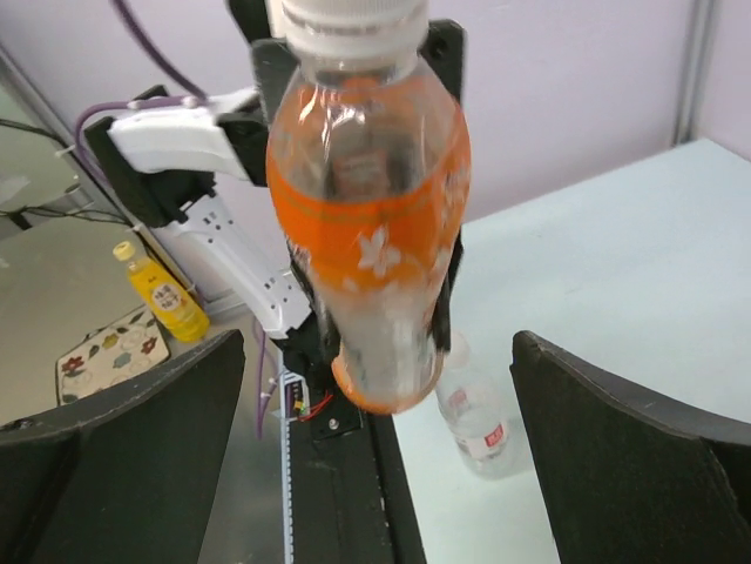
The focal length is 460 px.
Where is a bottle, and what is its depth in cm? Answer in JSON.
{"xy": [369, 152], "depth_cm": 11.6}
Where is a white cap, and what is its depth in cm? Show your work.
Location: (324, 28)
Endpoints: (284, 29), (426, 29)
Apparent size = 426 - 284 = 142 px
Real size: about 3.4 cm
Distance = focal length * real size / apparent size = 460 * 3.4 / 142 = 11.0 cm
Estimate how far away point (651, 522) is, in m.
0.072
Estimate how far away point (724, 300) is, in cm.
60.5
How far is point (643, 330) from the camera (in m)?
0.610
